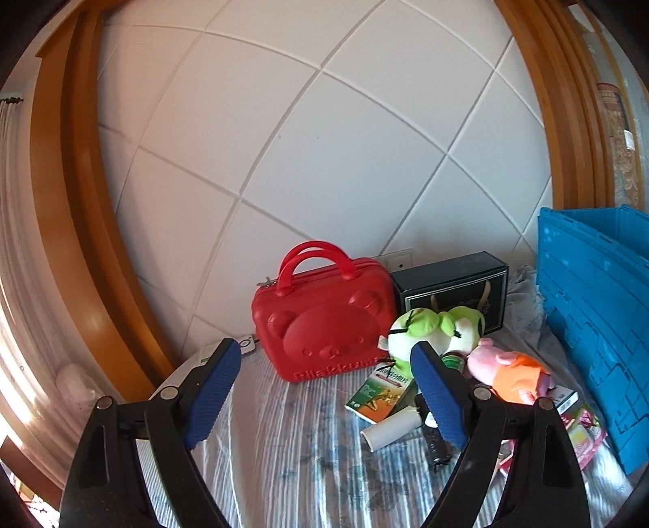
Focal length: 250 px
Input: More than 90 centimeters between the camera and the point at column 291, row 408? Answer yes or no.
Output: no
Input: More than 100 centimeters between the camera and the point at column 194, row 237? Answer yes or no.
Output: no
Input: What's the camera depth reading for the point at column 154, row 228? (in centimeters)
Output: 64.5 centimeters
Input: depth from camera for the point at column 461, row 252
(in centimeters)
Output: 69.4 centimeters
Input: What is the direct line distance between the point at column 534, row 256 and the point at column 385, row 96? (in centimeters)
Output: 77.8 centimeters
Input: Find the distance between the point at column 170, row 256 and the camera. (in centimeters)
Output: 68.2 centimeters
